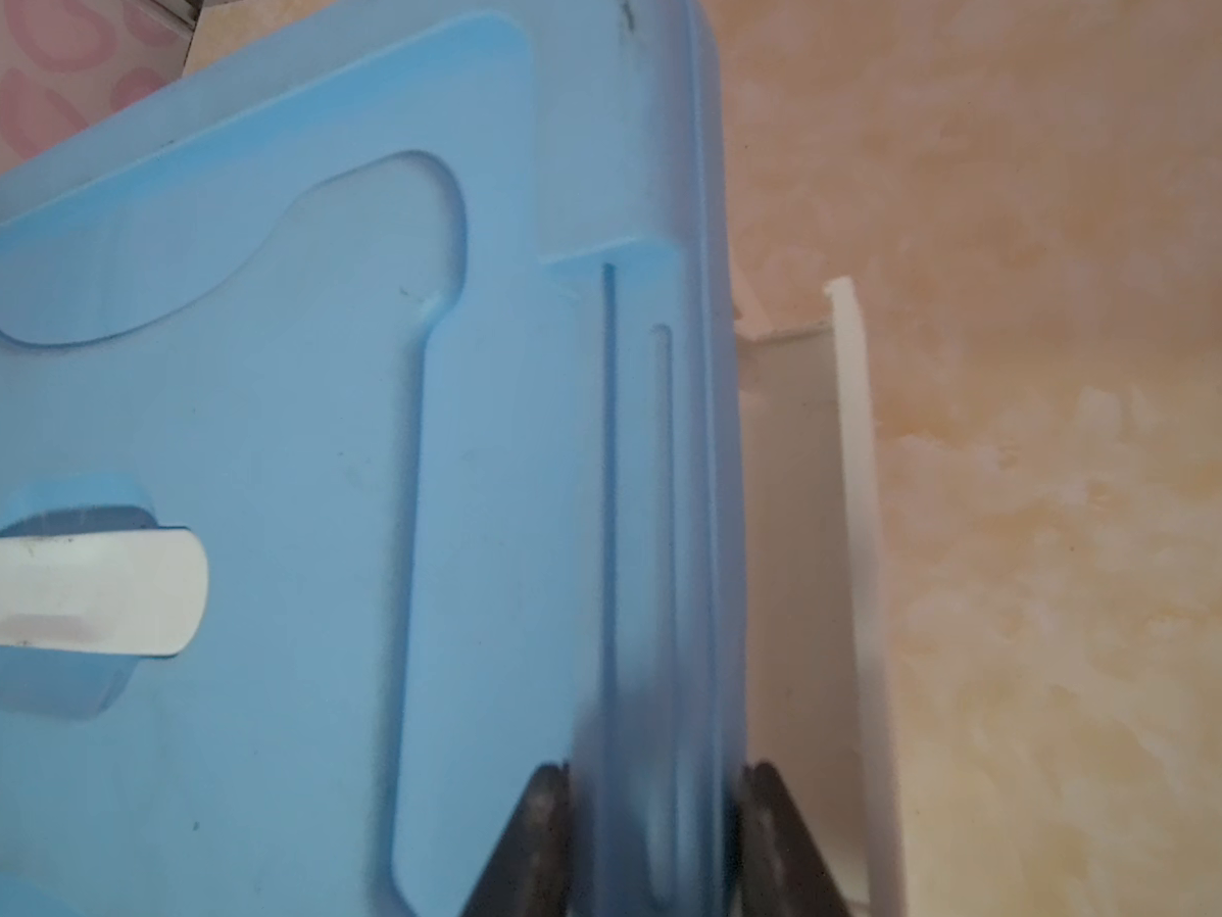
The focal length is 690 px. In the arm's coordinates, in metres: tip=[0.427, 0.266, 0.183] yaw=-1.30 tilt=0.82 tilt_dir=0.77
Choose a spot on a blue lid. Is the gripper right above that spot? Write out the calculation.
Blue lid: at (333, 319)
Spot straight below the gripper: (643, 804)
Gap right in the image ≈ -0.071 m
Gap up in the image ≈ 0.079 m
Image right, in the arm's axes = (cos(yaw), sin(yaw)) = (cos(-1.30), sin(-1.30)) = (0.267, -0.964)
Image up, in the arm's axes = (-sin(yaw), cos(yaw)) = (0.964, 0.267)
Move = gap right * image right + gap up * image up = -0.071 * (0.267, -0.964) + 0.079 * (0.964, 0.267) = (0.057, 0.090) m
Goal = tip + move = (0.427, 0.266) + (0.057, 0.090) = (0.484, 0.356) m
Distance to move = sqrt(0.057^2 + 0.090^2) = 0.107 m
Lined up (within 0.02 m)? 0.107 >= 0.02, so no
